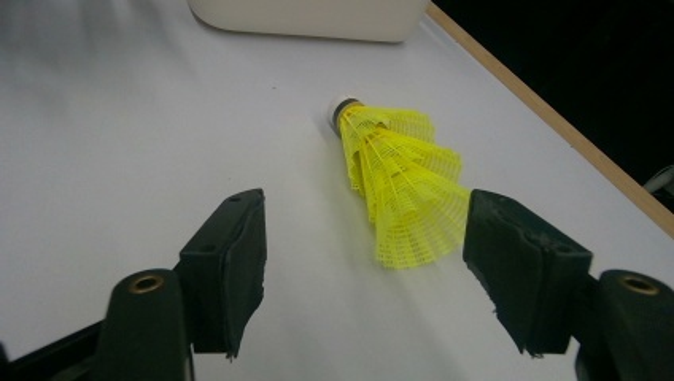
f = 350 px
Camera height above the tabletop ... 16.8 cm
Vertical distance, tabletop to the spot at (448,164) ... 5.3 cm
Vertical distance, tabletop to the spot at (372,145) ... 3.9 cm
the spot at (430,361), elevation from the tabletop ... 0.0 cm
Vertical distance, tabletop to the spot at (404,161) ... 4.7 cm
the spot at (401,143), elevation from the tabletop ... 4.9 cm
